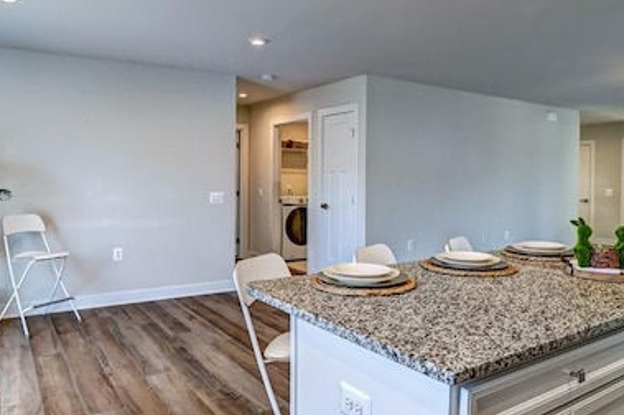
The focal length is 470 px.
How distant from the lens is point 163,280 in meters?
4.91

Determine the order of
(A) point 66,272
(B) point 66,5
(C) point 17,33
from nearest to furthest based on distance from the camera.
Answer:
(B) point 66,5, (C) point 17,33, (A) point 66,272

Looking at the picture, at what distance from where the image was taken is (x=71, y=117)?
434cm

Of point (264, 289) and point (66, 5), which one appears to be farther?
point (66, 5)

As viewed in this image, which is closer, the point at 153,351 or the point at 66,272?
the point at 153,351

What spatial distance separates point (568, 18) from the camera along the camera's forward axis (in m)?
3.25

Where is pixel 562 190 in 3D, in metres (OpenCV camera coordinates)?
(3.95, -0.29, 7.54)

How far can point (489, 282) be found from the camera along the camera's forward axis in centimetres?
183

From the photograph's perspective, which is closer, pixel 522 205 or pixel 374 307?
pixel 374 307

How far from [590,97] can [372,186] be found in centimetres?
357

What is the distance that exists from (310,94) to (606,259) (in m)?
4.47

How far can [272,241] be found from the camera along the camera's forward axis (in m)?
6.94

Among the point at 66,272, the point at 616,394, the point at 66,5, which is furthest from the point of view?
the point at 66,272

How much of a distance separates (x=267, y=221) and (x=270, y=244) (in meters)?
0.34

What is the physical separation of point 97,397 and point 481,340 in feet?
7.87

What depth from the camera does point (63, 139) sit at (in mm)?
4316

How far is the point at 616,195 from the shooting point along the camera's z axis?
9181mm

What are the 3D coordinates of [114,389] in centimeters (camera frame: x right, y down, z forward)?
(-117, 107, 286)

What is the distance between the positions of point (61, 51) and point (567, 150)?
717 centimetres

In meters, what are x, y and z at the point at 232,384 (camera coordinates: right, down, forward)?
(-0.48, 1.07, 2.95)

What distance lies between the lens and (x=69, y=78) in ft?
14.1

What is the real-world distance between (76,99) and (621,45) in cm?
478

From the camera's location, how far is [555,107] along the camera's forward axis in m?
7.26
